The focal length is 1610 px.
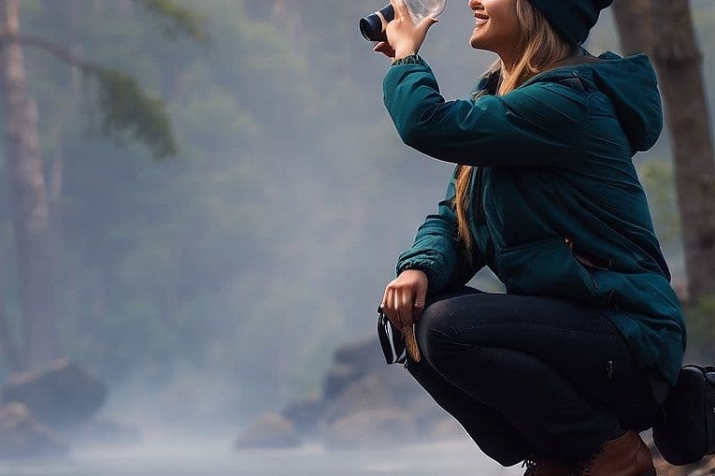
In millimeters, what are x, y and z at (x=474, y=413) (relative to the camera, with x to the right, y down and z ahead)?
(301, 453, 4149)

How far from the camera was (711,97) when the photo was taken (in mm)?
55297

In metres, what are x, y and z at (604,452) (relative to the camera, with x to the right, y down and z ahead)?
(0.63, 0.54, 4.09)

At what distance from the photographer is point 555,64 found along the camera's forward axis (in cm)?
403

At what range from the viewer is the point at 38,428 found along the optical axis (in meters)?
26.5

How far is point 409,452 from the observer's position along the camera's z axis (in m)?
25.2

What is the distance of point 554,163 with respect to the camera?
3867mm

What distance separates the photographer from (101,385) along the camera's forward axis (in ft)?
99.6

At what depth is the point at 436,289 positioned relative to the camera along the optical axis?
4.12m

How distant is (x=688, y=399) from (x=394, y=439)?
2503 centimetres

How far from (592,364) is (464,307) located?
0.33 meters

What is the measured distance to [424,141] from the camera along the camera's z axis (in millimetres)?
3810

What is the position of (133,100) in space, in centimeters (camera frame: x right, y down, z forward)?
(-407, -250, 2917)

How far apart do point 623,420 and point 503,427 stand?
12.1 inches

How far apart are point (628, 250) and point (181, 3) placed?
54.2m

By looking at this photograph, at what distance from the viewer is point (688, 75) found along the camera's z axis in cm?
986

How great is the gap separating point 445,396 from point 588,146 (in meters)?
0.78
